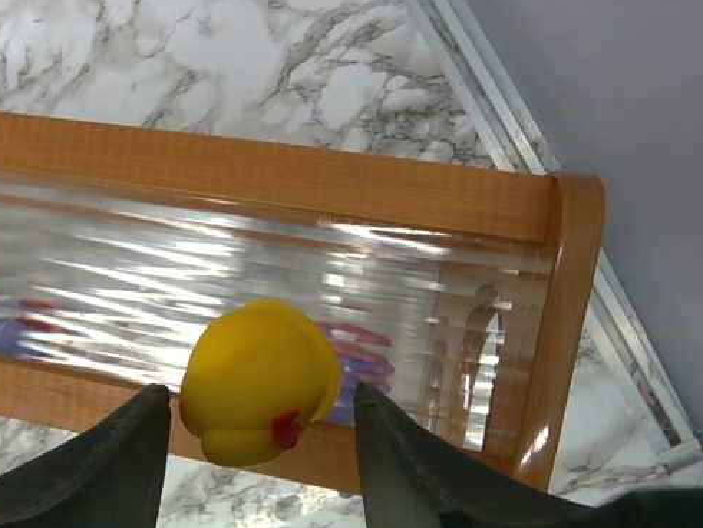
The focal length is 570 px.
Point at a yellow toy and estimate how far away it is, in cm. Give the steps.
Position in the image: (261, 379)
Edge pixels: (187, 426), (324, 337)
Span in the image = √((324 - 187)² + (426 - 337)²) = 163 px
Actual span ≈ 4.0 cm
Depth = focal length · actual span / span in the image = 570 · 4.0 / 163 = 14.0 cm
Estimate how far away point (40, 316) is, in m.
0.203
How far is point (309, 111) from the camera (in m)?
0.456
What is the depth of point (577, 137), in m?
0.405
